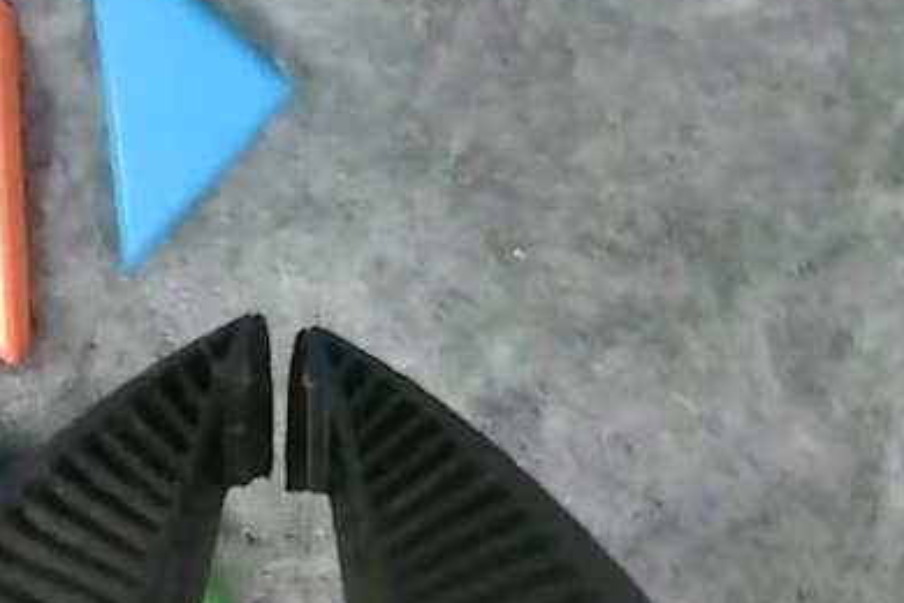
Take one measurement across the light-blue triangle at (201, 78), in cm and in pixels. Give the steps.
Real size ≈ 2.3 cm
Edge pixels: (102, 91), (279, 69)
Size in pixels = √((279 - 102)² + (91 - 69)²) = 178 px
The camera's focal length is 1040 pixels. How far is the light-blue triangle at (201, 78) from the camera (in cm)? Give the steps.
Distance from the camera = focal length × real size / size in pixels = 1040 × 2.3 / 178 = 13.4 cm
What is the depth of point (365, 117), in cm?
14.3
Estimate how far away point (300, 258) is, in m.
0.15
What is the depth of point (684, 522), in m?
0.15
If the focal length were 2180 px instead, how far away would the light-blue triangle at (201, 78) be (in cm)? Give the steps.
Distance from the camera = focal length × real size / size in pixels = 2180 × 2.3 / 178 = 28.2 cm
